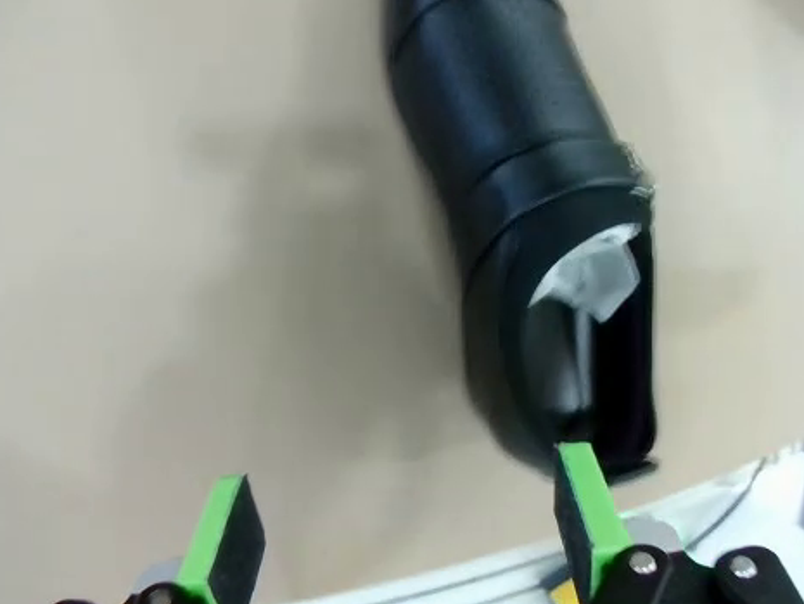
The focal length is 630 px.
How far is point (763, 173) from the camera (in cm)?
34.1
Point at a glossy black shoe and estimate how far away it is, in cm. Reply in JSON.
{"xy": [540, 189], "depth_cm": 21.4}
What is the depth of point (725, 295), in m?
0.348
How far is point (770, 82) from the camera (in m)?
0.332
